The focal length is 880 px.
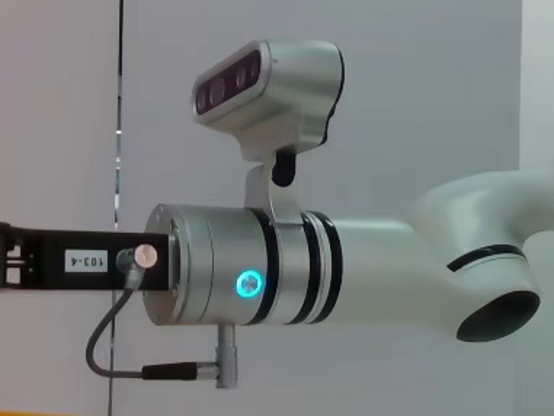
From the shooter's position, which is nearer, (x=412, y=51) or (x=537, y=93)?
(x=412, y=51)

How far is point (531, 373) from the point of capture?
2406 millimetres

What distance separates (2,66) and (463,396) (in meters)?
0.494

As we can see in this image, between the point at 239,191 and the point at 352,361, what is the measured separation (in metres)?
0.201

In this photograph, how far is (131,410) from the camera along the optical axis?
2.943 feet

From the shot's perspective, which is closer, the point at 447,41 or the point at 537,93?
the point at 447,41

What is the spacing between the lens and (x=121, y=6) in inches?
36.66

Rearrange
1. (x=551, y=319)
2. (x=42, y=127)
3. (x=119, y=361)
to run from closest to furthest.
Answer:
(x=42, y=127) → (x=119, y=361) → (x=551, y=319)

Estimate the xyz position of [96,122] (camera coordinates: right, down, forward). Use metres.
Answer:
(-0.176, -0.083, 0.889)

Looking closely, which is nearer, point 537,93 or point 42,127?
point 42,127

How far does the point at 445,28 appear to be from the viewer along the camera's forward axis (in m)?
0.834

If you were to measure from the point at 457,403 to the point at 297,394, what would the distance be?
0.503 ft

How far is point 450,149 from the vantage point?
0.825 meters

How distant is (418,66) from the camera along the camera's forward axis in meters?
0.839

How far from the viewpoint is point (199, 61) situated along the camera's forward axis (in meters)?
0.902

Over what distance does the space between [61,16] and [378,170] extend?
323mm

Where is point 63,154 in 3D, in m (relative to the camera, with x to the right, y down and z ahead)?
(-0.196, -0.048, 0.838)

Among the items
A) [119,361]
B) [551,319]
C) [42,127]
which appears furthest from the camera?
[551,319]

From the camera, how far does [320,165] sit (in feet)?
2.819

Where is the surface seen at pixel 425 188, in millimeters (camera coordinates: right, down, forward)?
(140, -19, 828)

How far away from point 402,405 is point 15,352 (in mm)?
347

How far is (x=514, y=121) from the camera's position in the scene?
0.812 metres

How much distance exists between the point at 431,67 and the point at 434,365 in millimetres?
281
